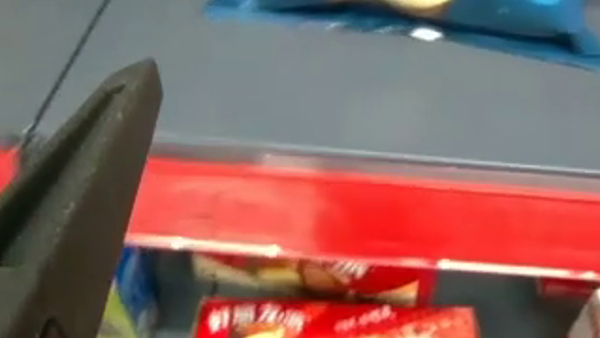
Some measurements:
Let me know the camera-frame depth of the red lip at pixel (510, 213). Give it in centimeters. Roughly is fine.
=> It's 26 cm away.
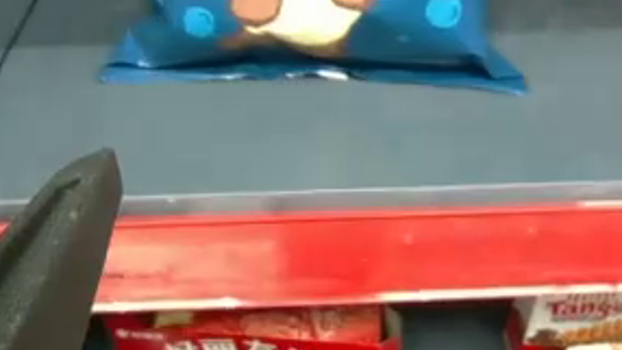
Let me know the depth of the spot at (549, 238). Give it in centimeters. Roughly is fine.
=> It's 30 cm away.
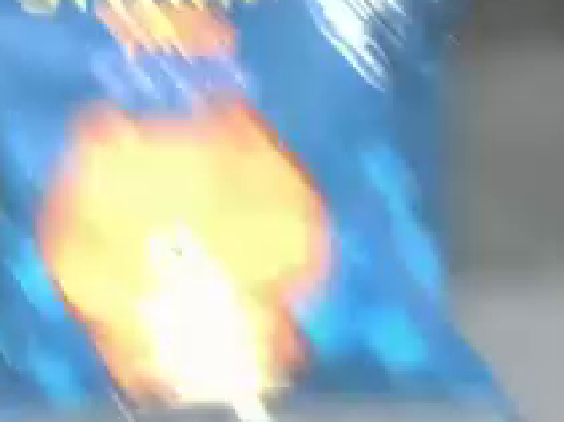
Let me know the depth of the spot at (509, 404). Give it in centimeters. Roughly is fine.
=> It's 33 cm away.
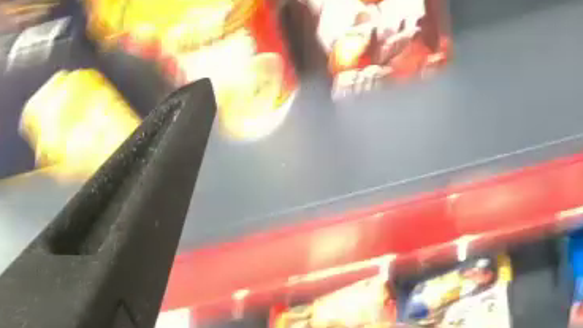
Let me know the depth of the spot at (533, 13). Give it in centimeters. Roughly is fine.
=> It's 35 cm away.
